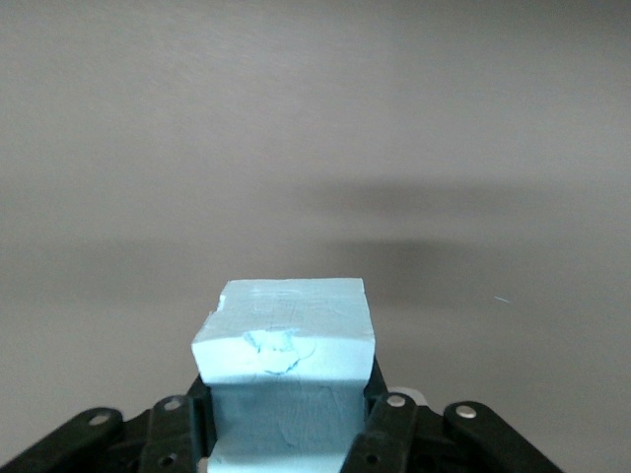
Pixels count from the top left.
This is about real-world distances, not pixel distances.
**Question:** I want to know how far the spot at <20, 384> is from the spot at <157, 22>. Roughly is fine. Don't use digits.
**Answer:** Forty-three centimetres.

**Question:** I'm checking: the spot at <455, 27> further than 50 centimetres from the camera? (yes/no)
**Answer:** No.

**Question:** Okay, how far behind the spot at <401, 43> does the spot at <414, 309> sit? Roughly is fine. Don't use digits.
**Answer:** Eight centimetres.

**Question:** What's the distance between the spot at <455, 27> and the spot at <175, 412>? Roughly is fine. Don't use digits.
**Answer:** Thirty-six centimetres.

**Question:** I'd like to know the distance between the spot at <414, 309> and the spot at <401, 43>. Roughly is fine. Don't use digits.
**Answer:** Twenty-six centimetres.

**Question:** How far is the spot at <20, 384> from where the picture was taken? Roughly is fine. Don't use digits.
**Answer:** Forty-five centimetres.

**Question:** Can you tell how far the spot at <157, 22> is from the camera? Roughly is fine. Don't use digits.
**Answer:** Thirty-three centimetres.

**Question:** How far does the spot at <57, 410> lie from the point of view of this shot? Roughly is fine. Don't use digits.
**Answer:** Forty-six centimetres.

